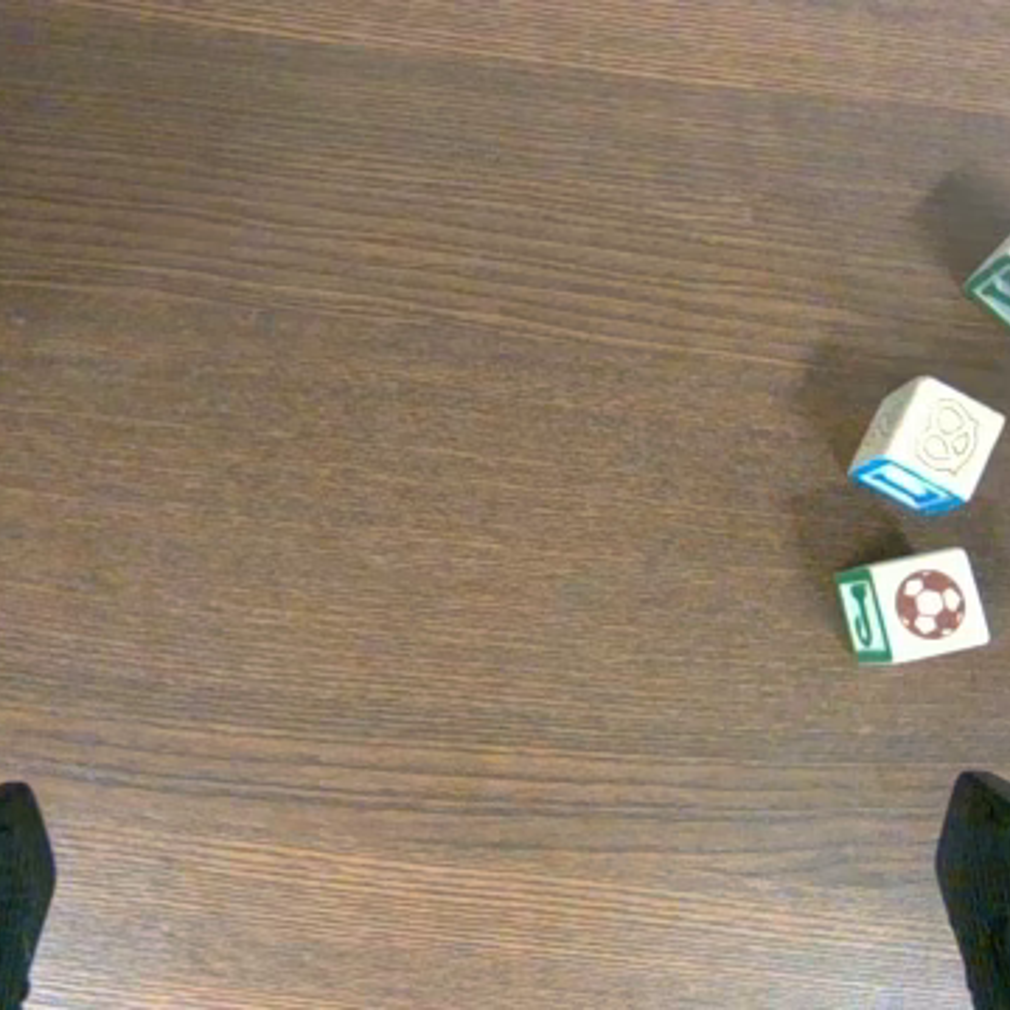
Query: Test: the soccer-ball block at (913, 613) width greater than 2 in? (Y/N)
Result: N
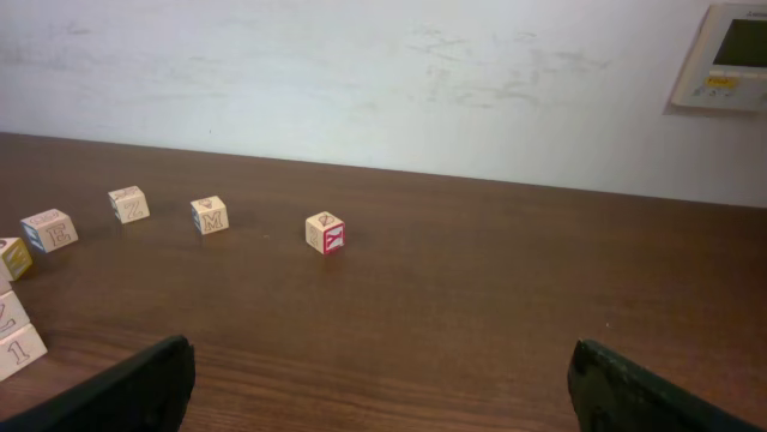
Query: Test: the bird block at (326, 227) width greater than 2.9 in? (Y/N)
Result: N
